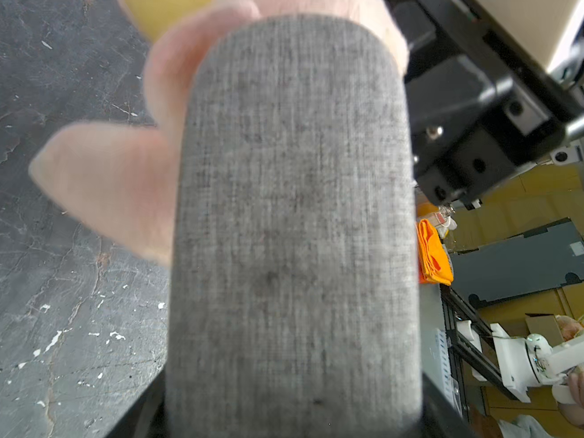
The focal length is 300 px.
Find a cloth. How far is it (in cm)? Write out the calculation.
Position in the image: (294, 350)
Endpoints: (175, 232), (413, 233)
Apparent size = √((413 − 175)² + (233 − 232)²) = 238 px
Actual size ≈ 5.6 cm
Depth = focal length × actual size / apparent size = 300 × 5.6 / 238 = 7.1 cm
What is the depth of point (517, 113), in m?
0.12
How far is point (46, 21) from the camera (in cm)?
28.9
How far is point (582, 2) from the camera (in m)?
0.10
